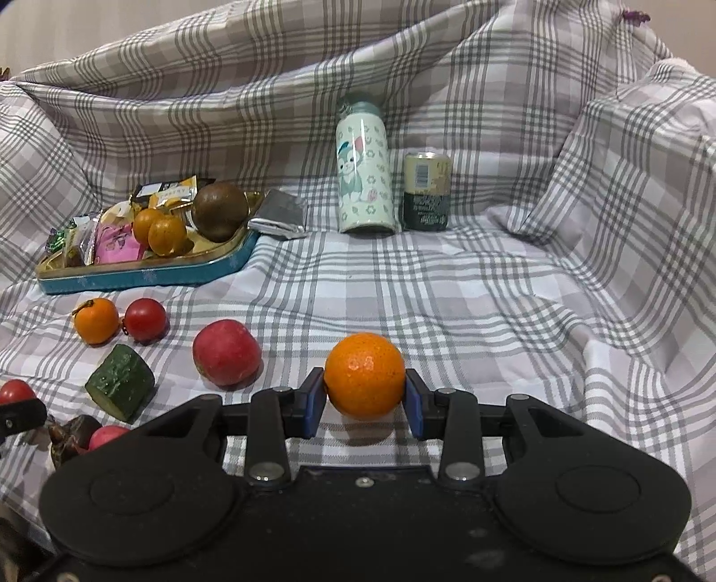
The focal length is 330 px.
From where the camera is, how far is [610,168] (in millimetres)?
256

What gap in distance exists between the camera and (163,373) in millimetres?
196

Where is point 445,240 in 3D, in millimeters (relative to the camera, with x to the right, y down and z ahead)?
(88, -63, 364)

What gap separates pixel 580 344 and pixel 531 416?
0.155 m

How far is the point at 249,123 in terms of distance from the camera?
396mm

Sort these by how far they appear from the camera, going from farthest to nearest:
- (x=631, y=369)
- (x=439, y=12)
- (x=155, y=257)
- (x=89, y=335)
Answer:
(x=439, y=12)
(x=155, y=257)
(x=89, y=335)
(x=631, y=369)

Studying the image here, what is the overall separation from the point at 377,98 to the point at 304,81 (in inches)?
3.90

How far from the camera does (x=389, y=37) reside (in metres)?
0.322

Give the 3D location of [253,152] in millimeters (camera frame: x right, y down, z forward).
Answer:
(-163, -208, 436)

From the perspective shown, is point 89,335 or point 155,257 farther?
point 155,257

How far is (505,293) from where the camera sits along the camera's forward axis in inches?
10.93

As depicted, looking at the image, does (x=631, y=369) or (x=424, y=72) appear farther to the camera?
(x=424, y=72)

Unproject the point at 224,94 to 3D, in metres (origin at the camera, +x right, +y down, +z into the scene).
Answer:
(-0.187, -0.266, 0.354)

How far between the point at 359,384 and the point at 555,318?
19.4 centimetres

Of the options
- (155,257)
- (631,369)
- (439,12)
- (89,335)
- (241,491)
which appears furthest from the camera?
(439,12)

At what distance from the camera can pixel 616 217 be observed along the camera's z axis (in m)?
0.252

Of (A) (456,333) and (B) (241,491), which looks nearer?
(B) (241,491)

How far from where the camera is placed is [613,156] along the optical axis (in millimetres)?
248

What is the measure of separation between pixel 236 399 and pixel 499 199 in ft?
1.252

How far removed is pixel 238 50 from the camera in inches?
13.24

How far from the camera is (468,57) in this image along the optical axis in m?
0.322

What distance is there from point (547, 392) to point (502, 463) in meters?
0.072

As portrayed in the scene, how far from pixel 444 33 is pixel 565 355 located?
383mm
